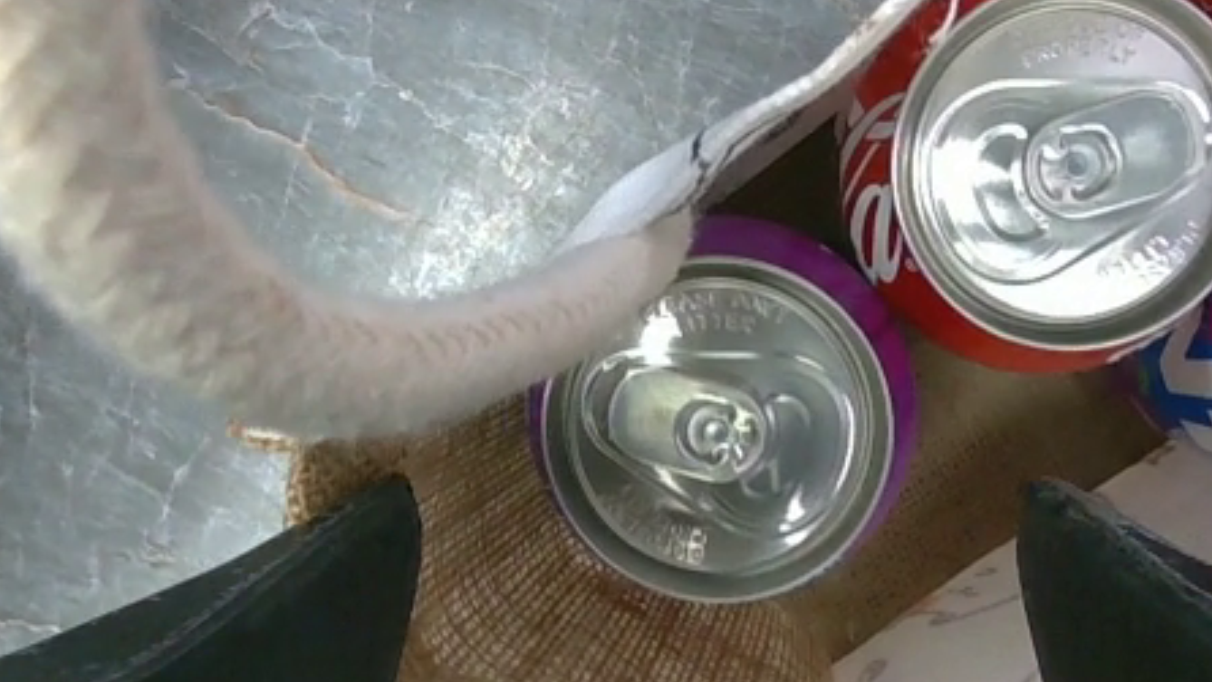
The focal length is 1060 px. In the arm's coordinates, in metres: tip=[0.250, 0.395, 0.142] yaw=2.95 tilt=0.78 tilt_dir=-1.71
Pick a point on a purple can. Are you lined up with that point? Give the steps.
Purple can: pixel (721, 455)
Spot straight below the gripper: (717, 496)
Error right in the image ≈ 0.001 m
Error up in the image ≈ 0.007 m
Image right, in the arm's axes = (cos(yaw), sin(yaw)) = (cos(2.95), sin(2.95)) = (-0.982, 0.190)
Image up, in the arm's axes = (-sin(yaw), cos(yaw)) = (-0.190, -0.982)
Move = error right × image right + error up × image up = 0.001 × (-0.982, 0.190) + 0.007 × (-0.190, -0.982) = (-0.002, -0.007) m
New position = tip + move = (0.250, 0.395) + (-0.002, -0.007) = (0.248, 0.388) m
Distance to move = √((-0.002)² + (-0.007)²) = 0.007 m
Lined up (within 0.02 m)? 0.007 < 0.02, so yes
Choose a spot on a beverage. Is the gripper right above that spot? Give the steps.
Beverage: pixel (1055, 150)
Spot straight below the gripper: (717, 496)
Error right in the image ≈ 0.049 m
Error up in the image ≈ 0.052 m
Image right, in the arm's axes = (cos(yaw), sin(yaw)) = (cos(2.95), sin(2.95)) = (-0.982, 0.190)
Image up, in the arm's axes = (-sin(yaw), cos(yaw)) = (-0.190, -0.982)
Move = error right × image right + error up × image up = 0.049 × (-0.982, 0.190) + 0.052 × (-0.190, -0.982) = (-0.058, -0.042) m
New position = tip + move = (0.250, 0.395) + (-0.058, -0.042) = (0.192, 0.353) m
Distance to move = √((-0.058)² + (-0.042)²) = 0.072 m
Lined up (within 0.02 m)? 0.072 ≥ 0.02, so no
